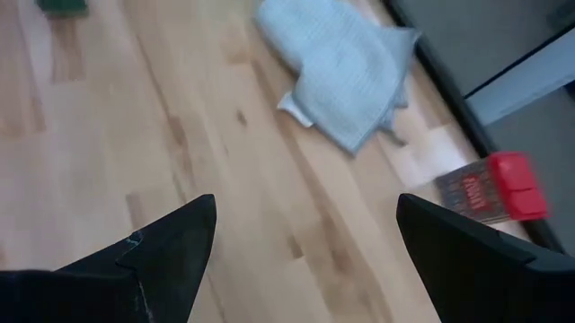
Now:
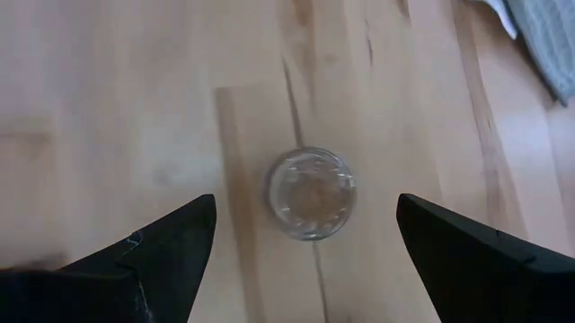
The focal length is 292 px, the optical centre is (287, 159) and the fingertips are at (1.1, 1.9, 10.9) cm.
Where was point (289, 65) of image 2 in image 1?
[175, 170]
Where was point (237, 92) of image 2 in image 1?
[143, 194]
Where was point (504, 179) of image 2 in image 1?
[331, 210]
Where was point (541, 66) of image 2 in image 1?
[333, 137]
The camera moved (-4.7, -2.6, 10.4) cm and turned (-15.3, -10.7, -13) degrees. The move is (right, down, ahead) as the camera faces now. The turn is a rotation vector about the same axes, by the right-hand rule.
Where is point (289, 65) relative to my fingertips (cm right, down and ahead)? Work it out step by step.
Match in image 1: (175, 170)
Lens distortion: small
Corrected for the turn = (175, 170) rotated by (15.3, 10.7, 13) degrees = (240, 73)
Disparity in x = 240 − 289 = -49 px
Pixels from centre = 240 − 287 = -47 px
Depth = (focal length × move right − pixels from centre × move ahead) / disparity = (292 × (-4.7) − (-47) × 10.4) / (-49) = (-1372.4 − (-488.8)) / (-49) = -883.6 / (-49) = 18.0 cm
Right of the camera = (x − centre x) × depth / focal length = (289 − 287) × 18.0 / 292 = 0.1 cm
Down from the camera = (y − centre y) × depth / focal length = (65 − 159) × 18.0 / 292 = -5.8 cm
Offset = (right, down, depth) − fingertips = (0.1, -5.8, 18.0) − (1.1, 1.9, 10.9) = (-1.0, -7.7, 7.1) cm
Is that point where the fingertips would close? no
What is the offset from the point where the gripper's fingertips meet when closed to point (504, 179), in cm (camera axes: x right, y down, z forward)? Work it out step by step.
Match in image 1: (331, 210)
Lens distortion: small
Corrected for the turn = (331, 210) rotated by (15.3, 10.7, 13) degrees = (383, 148)
Disparity in x = 383 − 504 = -121 px
Pixels from centre = 383 − 287 = 96 px
Depth = (focal length × move right − pixels from centre × move ahead) / disparity = (292 × (-4.7) − 96 × 10.4) / (-121) = (-1372.4 − 998.4) / (-121) = -2370.8 / (-121) = 19.6 cm
Right of the camera ≈ 14.8 cm
Down from the camera ≈ 1.4 cm
Offset = (right, down, depth) − fingertips = (14.8, 1.4, 19.6) − (1.1, 1.9, 10.9) = (13.7, -0.5, 8.7) cm
Is that point where the fingertips would close? no
